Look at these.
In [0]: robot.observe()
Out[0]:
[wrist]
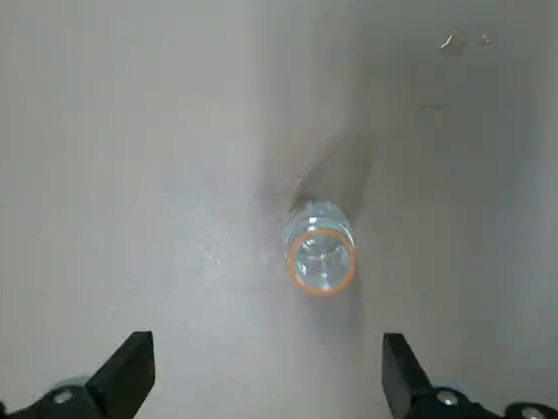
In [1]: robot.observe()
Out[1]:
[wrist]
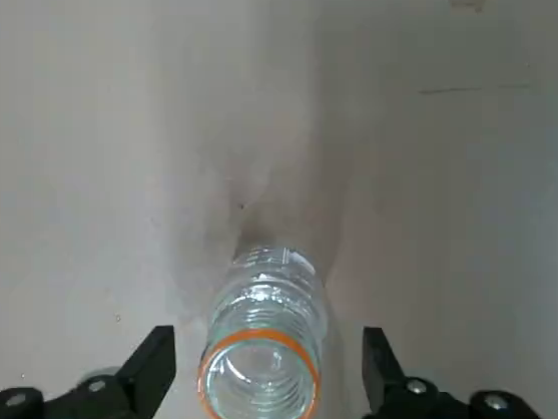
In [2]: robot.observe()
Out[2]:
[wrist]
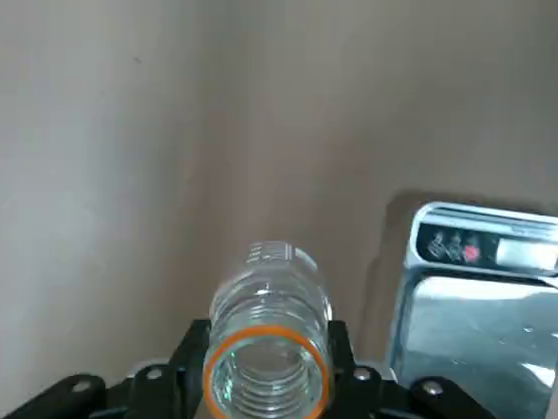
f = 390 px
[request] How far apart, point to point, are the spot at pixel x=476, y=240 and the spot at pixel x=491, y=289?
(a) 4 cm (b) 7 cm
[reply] a
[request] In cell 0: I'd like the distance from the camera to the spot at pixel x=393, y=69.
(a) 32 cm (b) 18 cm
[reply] a
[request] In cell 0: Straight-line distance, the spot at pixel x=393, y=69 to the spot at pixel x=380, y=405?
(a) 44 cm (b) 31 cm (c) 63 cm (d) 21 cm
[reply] b
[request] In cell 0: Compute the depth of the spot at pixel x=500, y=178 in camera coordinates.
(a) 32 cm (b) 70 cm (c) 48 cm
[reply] a
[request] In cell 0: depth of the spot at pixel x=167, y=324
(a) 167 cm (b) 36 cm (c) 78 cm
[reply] b
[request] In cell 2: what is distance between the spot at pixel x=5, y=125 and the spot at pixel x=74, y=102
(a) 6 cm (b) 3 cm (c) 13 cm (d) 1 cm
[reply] a
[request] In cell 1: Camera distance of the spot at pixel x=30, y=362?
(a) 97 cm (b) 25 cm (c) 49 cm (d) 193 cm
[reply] b
